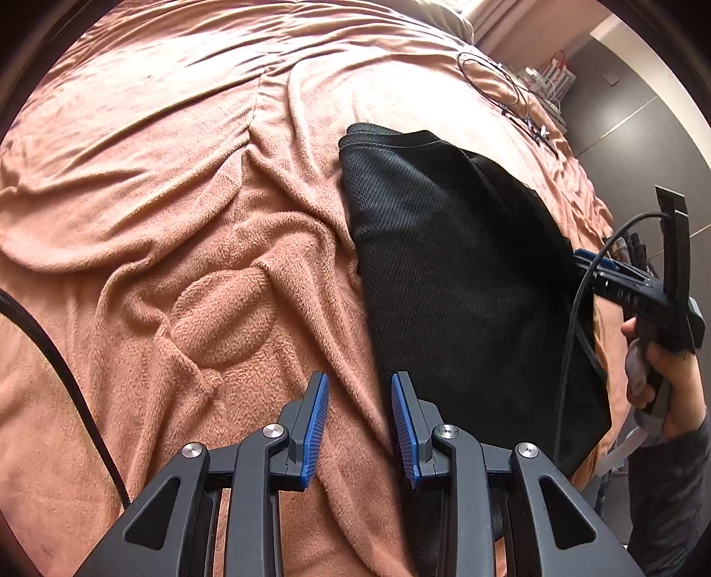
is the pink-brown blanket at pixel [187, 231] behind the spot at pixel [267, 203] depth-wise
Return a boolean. false
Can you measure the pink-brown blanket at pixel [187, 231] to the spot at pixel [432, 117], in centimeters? about 28.3 centimeters
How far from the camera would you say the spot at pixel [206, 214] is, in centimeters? about 11.8 centimeters
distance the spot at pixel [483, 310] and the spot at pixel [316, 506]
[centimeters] about 14.2 centimeters
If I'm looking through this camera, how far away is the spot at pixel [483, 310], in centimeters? about 15.3 centimeters
